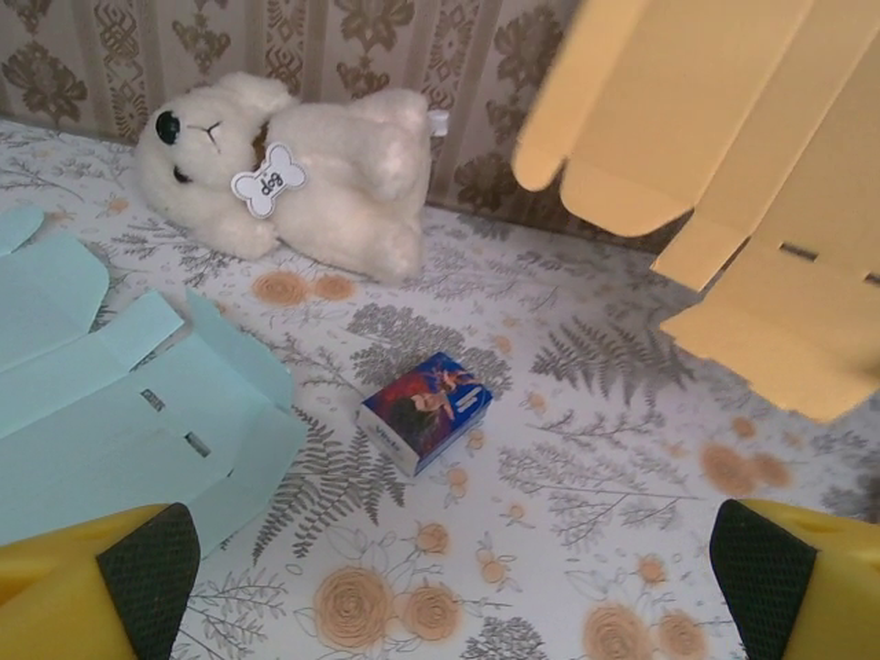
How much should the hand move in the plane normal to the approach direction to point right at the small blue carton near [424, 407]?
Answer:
Go 1.5 centimetres left and 11.7 centimetres down.
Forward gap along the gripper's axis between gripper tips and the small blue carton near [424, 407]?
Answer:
Roughly 21.1 centimetres.
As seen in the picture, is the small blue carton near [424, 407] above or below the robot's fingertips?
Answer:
The small blue carton near [424, 407] appears above the robot's fingertips in the picture.
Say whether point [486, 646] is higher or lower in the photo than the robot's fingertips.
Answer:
Point [486, 646] is lower in the photo.
